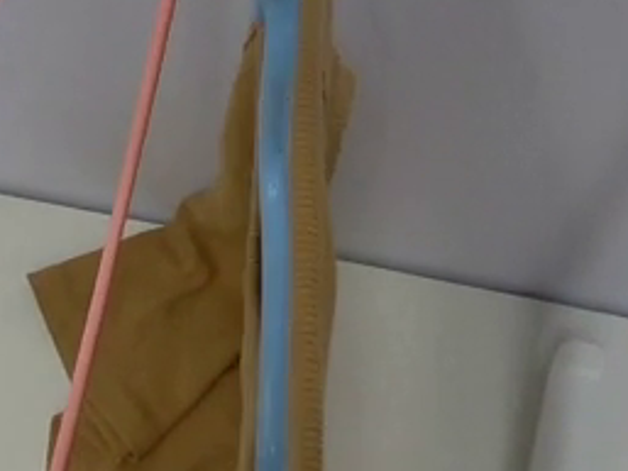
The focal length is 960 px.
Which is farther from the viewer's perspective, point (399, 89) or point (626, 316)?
point (626, 316)

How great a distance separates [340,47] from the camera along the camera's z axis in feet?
1.46

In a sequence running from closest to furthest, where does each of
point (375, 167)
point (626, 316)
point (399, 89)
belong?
1. point (399, 89)
2. point (375, 167)
3. point (626, 316)

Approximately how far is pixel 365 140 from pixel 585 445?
0.22m

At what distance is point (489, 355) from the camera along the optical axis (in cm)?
58.1

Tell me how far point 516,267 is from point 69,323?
0.880 ft

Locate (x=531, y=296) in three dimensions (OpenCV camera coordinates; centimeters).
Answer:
(13.4, 3.9, 60.5)

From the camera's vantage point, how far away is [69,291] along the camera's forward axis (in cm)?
57.2

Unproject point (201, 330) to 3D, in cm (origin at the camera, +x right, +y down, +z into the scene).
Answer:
(-6.7, 5.7, 56.8)

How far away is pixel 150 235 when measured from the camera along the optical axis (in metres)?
0.59

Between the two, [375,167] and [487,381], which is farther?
[487,381]

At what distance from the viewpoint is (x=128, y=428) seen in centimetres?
53.0

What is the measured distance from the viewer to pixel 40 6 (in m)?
0.46

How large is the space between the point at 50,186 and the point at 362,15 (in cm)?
26.0

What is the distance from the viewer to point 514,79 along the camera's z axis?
0.44 meters

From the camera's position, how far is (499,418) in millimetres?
561

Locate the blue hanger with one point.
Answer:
[277,154]

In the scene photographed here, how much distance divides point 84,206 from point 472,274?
0.810 ft
